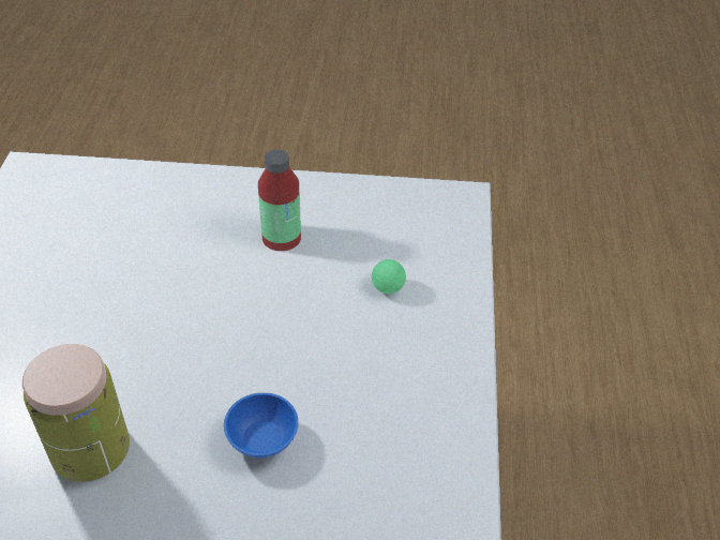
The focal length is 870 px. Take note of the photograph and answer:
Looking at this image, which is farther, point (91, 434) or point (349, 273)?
point (349, 273)

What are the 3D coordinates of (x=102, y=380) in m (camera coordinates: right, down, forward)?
(-0.247, 0.106, 0.829)

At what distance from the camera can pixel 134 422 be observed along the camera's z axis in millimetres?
951

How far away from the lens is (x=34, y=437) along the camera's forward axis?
0.935 m

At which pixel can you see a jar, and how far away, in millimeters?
[76, 411], 818 millimeters

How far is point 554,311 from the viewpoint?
2.042 metres

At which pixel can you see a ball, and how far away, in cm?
[388,276], 106.3 cm

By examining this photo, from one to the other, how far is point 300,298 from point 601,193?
1459 millimetres

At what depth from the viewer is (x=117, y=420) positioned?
0.875 m

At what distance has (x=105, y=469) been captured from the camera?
892 mm

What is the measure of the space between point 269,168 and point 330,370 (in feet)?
0.840

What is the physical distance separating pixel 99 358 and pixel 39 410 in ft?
0.241

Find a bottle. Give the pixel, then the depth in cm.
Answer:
(279, 203), 108.1 cm

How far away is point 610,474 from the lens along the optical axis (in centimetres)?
174.5

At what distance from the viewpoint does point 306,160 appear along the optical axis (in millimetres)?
2411

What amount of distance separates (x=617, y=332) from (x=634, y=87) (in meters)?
1.004

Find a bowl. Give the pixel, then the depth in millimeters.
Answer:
(260, 424), 949 millimeters

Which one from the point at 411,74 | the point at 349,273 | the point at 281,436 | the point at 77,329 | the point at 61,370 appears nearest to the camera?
the point at 61,370

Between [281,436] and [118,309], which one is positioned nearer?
[281,436]

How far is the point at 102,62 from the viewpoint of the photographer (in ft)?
8.964

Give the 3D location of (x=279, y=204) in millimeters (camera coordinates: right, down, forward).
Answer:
(-101, -82, 1082)
